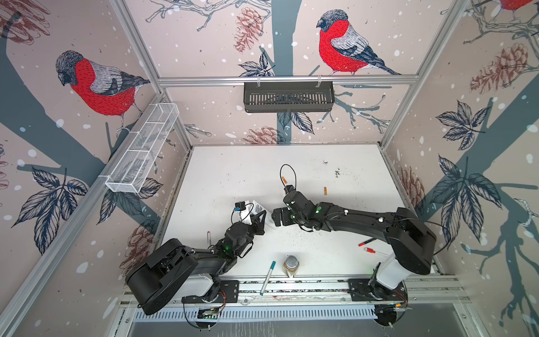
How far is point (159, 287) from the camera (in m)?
0.421
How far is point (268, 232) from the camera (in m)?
0.899
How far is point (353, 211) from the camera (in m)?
0.563
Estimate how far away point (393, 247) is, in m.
0.461
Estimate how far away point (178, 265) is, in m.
0.453
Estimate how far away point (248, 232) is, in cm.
74.6
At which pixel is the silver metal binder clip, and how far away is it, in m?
(291, 263), 0.707 m
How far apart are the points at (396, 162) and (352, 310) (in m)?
0.799
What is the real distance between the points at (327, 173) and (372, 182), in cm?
23.3
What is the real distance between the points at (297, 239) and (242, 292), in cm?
29.0
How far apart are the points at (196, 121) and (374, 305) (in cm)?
118.8
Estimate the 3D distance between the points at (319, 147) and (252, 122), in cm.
43.9
